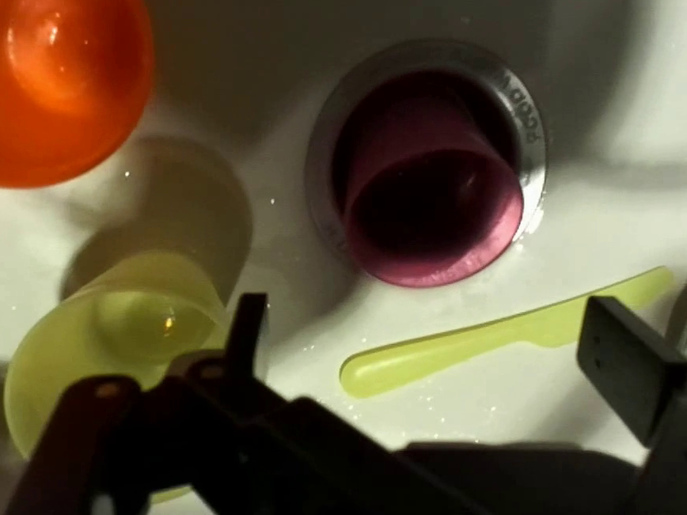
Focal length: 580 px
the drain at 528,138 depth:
27 cm
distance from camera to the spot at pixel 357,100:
25 cm
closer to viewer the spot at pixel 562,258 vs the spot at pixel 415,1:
The spot at pixel 415,1
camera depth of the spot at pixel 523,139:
27 cm
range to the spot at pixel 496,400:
30 cm
